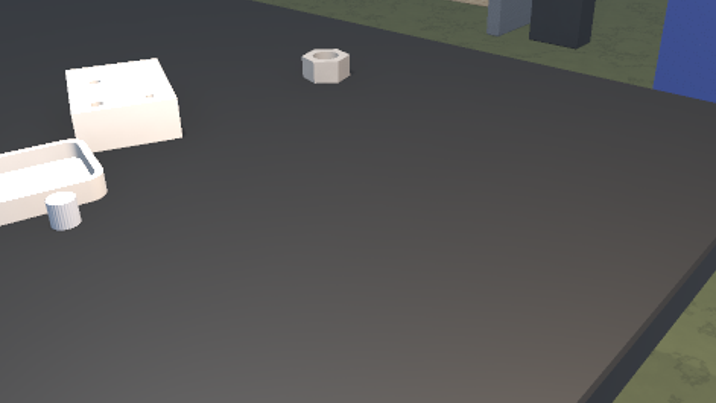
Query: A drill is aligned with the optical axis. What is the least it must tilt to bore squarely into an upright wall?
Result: 29°.
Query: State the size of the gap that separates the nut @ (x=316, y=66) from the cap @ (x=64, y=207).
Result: 0.274 m.
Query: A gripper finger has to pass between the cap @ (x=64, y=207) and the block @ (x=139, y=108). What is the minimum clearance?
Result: 0.093 m.
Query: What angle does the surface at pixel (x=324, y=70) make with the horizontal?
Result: 89°.
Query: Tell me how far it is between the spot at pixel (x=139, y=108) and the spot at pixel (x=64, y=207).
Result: 0.126 m.
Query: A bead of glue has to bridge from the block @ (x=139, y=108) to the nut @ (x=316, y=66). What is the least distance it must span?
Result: 0.129 m.
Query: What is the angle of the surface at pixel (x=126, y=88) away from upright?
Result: 90°.
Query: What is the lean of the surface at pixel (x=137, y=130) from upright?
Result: 0°.
